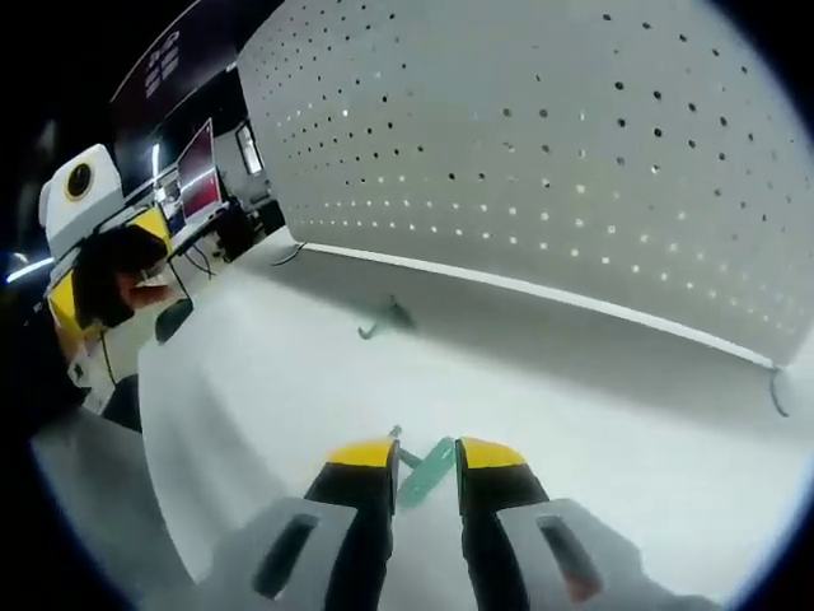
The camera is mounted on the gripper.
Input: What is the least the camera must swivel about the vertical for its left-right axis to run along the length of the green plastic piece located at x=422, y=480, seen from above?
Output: About 47°.
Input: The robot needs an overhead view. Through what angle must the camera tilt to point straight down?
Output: About 51°.
